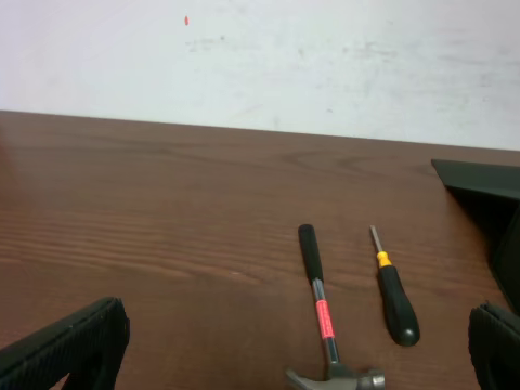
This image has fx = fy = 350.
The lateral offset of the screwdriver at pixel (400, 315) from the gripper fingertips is 0.080 metres right.
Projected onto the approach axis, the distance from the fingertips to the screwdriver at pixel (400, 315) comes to 0.138 metres.
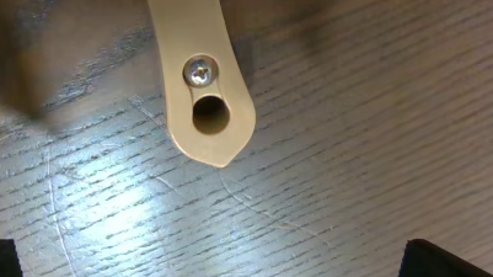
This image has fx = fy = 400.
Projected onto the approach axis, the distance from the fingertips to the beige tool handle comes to 0.033 metres.
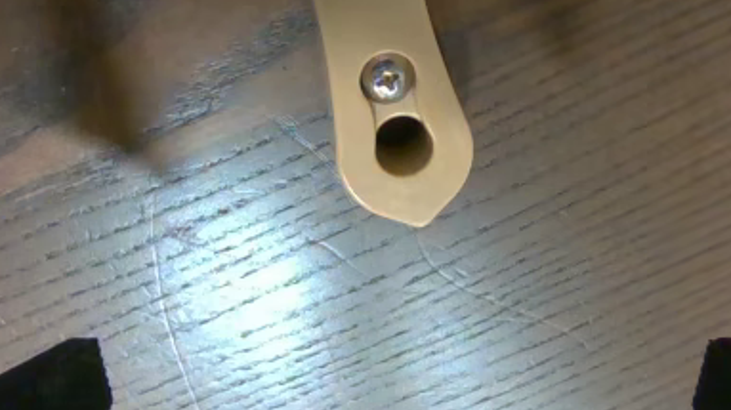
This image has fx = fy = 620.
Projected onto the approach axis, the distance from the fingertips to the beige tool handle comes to 0.033 metres.
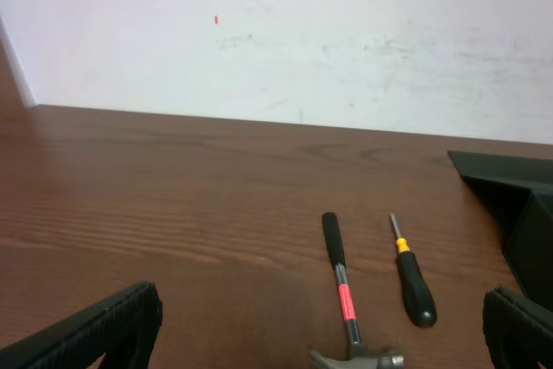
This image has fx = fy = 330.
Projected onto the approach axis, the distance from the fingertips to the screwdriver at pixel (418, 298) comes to 0.138 metres.
